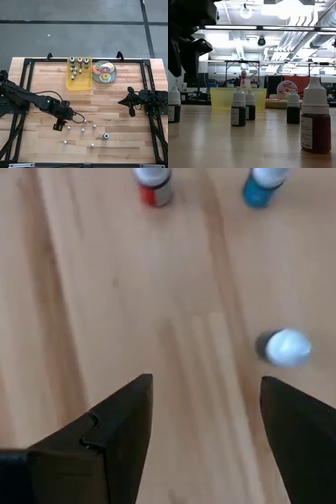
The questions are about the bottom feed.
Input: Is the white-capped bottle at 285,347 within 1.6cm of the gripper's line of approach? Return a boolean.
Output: false
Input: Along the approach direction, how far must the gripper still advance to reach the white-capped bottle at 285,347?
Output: That'd be 2.8cm.
